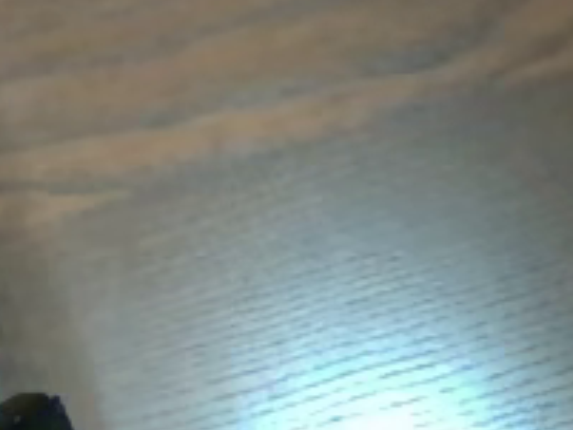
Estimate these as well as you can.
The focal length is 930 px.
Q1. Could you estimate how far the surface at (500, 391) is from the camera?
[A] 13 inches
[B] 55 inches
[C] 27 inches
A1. A

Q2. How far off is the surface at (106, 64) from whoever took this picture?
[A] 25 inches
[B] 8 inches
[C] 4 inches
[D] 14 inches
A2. D

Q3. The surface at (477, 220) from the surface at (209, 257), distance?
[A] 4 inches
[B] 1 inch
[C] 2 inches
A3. A

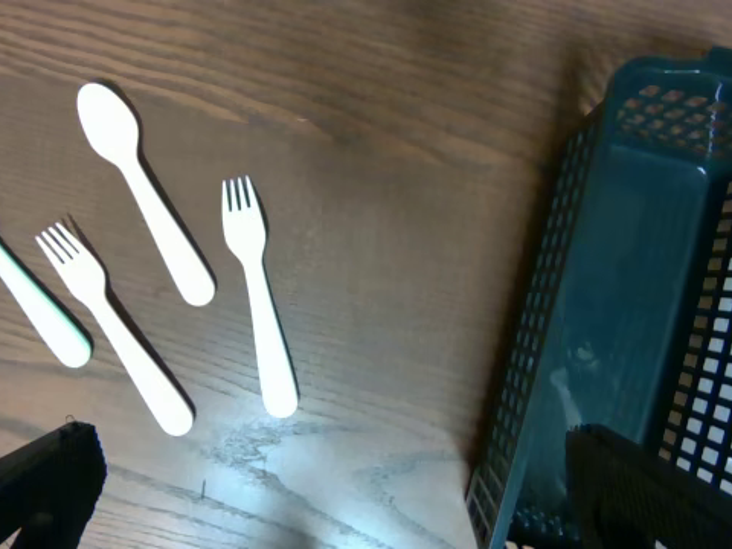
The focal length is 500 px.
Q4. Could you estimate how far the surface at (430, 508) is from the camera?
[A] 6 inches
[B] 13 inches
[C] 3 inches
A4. B

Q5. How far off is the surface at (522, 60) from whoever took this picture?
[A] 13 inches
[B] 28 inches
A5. A

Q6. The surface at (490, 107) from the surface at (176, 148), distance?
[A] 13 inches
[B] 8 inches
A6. B

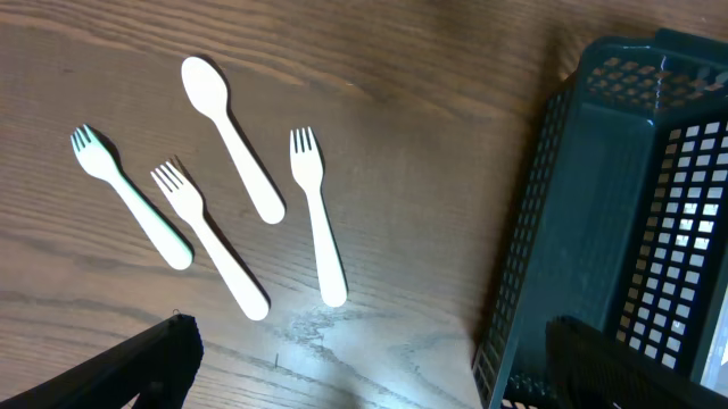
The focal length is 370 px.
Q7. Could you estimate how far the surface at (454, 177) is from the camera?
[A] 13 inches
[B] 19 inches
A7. A

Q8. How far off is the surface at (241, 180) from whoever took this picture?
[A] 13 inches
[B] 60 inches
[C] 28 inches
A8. A

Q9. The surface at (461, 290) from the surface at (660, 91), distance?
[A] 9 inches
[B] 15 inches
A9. A

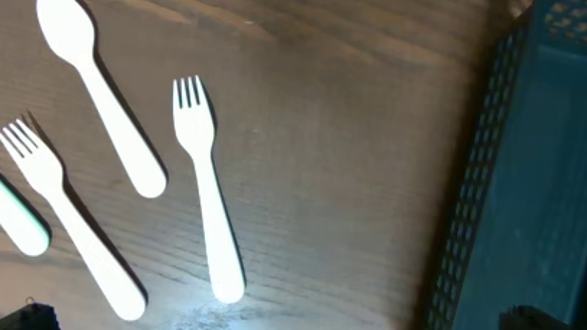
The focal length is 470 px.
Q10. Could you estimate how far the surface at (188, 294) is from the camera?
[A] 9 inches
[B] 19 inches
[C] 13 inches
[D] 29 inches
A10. C

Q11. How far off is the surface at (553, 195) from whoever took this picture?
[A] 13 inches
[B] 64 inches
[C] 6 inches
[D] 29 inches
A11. A

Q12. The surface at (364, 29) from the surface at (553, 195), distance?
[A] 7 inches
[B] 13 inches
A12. A

